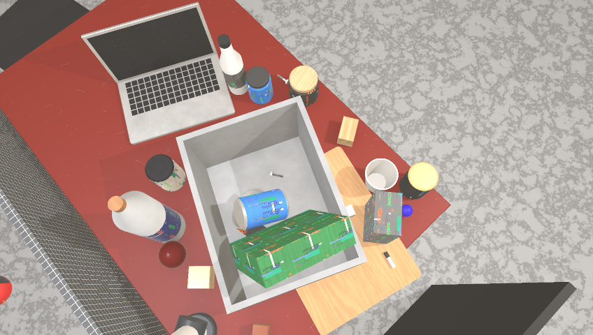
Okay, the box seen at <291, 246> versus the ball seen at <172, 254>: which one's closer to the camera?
The box
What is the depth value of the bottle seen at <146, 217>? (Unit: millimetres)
822 mm
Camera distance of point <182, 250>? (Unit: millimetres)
988 mm
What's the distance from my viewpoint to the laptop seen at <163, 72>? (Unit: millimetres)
1182 mm
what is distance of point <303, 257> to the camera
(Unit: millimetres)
760 mm
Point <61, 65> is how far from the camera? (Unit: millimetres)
1213 mm
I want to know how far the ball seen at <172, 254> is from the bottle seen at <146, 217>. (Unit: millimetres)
185 mm
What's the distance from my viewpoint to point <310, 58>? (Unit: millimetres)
2217 mm
